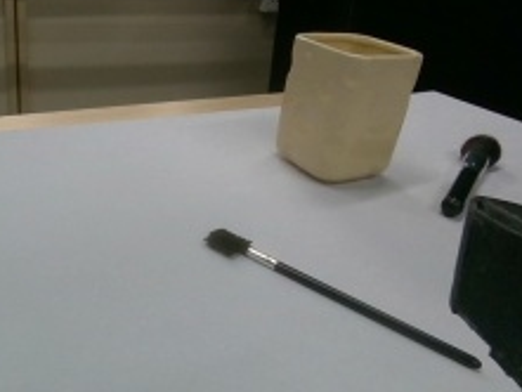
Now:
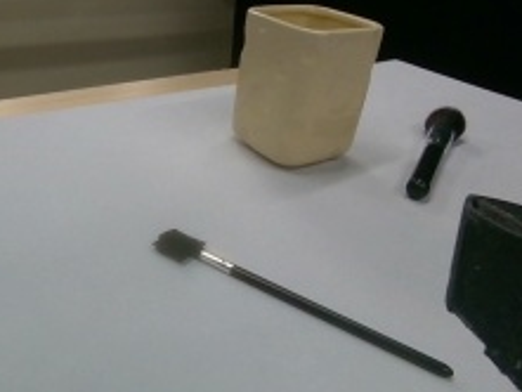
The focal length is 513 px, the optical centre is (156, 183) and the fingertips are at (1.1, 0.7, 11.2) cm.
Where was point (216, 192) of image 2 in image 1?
[260, 200]
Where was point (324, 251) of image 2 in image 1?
[362, 256]
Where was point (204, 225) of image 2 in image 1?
[250, 227]
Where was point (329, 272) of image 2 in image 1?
[366, 274]
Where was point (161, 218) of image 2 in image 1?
[209, 219]
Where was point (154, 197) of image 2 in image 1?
[200, 202]
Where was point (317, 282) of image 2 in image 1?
[356, 281]
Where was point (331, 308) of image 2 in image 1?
[368, 304]
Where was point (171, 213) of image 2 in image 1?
[218, 216]
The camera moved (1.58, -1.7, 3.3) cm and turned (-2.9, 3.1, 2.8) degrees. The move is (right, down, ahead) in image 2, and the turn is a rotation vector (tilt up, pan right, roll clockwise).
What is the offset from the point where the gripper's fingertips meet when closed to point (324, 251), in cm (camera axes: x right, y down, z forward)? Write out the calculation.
In image 1: (362, 256)
Lens distortion: small
Corrected for the turn = (362, 256) rotated by (2.9, -3.1, -2.8) degrees = (332, 219)
Disparity in y = 219 − 251 = -32 px
Pixels from centre = 219 − 183 = 36 px
Depth = (focal length × move down − pixels from centre × move ahead) ÷ disparity = (513 × (-1.7) − 36 × 3.3) ÷ (-32) = (-872.1 − 118.8) ÷ (-32) = -990.9 ÷ (-32) = 31.0 cm
Right of the camera = (x − centre x) × depth ÷ focal length = (324 − 156) × 31.0 ÷ 513 = 10.2 cm
Down from the camera = (y − centre y) × depth ÷ focal length = (251 − 183) × 31.0 ÷ 513 = 4.1 cm
From the fingertips = (right, down, depth) − fingertips = (10.2, 4.1, 31.0) − (1.1, 0.7, 11.2) = (9.1, 3.4, 19.8) cm
Between the fingers? no
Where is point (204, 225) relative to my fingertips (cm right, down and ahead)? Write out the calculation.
In image 1: (250, 227)
Lens distortion: small
Corrected for the turn = (250, 227) rotated by (2.9, -3.1, -2.8) degrees = (223, 197)
Disparity in y = 197 − 225 = -28 px
Pixels from centre = 197 − 183 = 14 px
Depth = (focal length × move down − pixels from centre × move ahead) ÷ disparity = (513 × (-1.7) − 14 × 3.3) ÷ (-28) = (-872.1 − 46.2) ÷ (-28) = -918.3 ÷ (-28) = 32.8 cm
Right of the camera = (x − centre x) × depth ÷ focal length = (204 − 156) × 32.8 ÷ 513 = 3.1 cm
Down from the camera = (y − centre y) × depth ÷ focal length = (225 − 183) × 32.8 ÷ 513 = 2.7 cm
From the fingertips = (right, down, depth) − fingertips = (3.1, 2.7, 32.8) − (1.1, 0.7, 11.2) = (2.0, 2.0, 21.6) cm
Between the fingers? no
